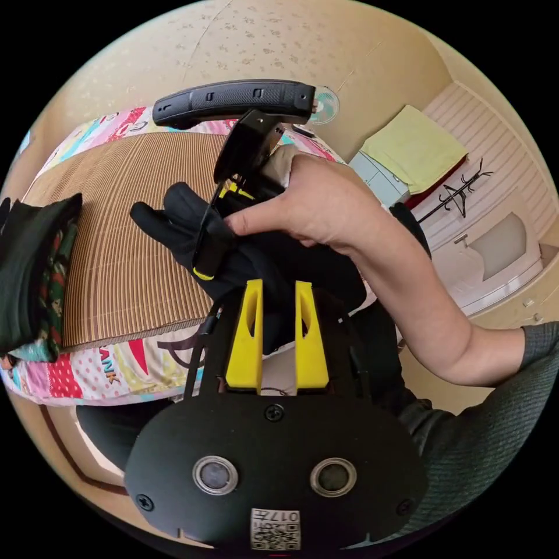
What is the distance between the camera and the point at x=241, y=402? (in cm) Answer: Around 4.8 cm
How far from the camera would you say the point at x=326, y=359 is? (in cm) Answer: Around 7.0 cm
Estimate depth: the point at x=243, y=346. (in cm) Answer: Around 7.5 cm
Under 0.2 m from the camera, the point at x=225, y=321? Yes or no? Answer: Yes
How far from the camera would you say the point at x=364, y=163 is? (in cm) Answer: Around 174.3 cm
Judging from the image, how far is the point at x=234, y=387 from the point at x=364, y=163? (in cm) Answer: Around 269.3 cm
